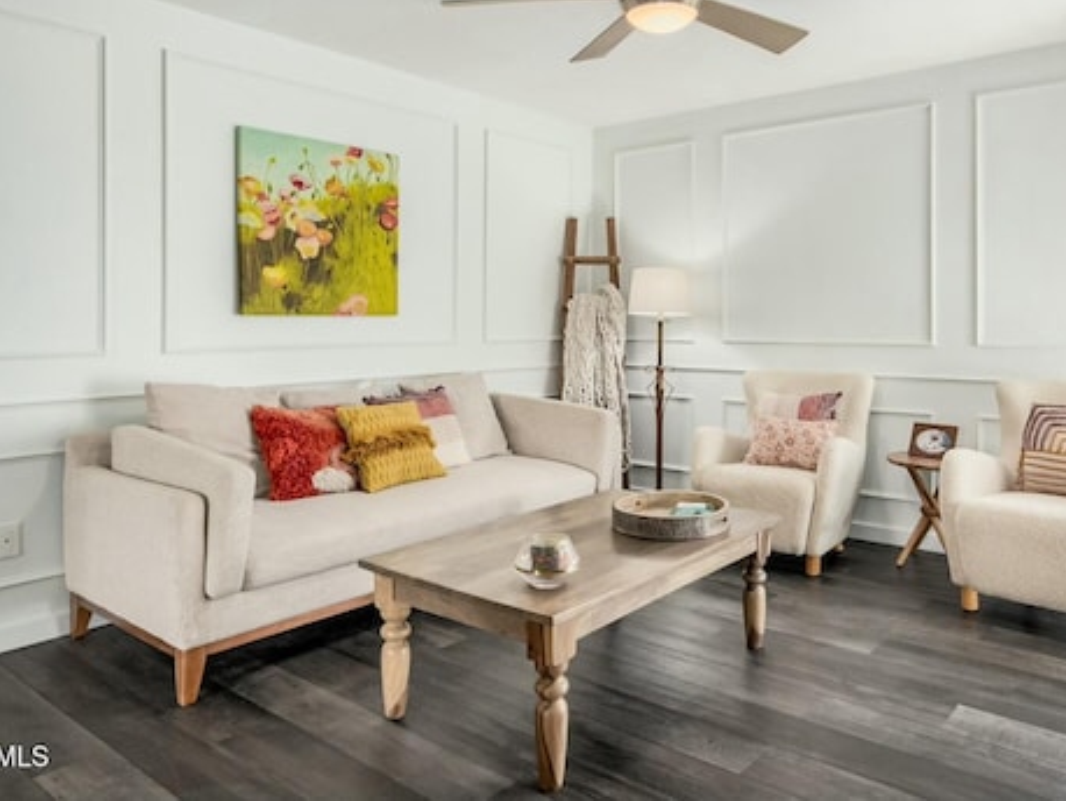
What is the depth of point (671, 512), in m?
2.672
